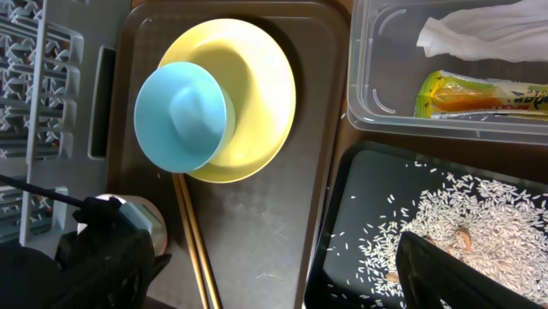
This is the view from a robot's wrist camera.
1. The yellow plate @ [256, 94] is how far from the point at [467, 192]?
23.5 centimeters
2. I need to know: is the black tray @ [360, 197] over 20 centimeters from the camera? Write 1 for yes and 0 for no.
1
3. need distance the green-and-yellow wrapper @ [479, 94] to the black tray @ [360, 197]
~14.0 centimeters
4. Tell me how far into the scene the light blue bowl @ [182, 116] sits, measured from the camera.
Roughly 34.8 centimeters.
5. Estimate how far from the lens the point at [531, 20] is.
The camera is 22.5 centimeters from the point at [531, 20].
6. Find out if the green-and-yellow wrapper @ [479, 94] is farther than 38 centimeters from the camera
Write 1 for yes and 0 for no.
0
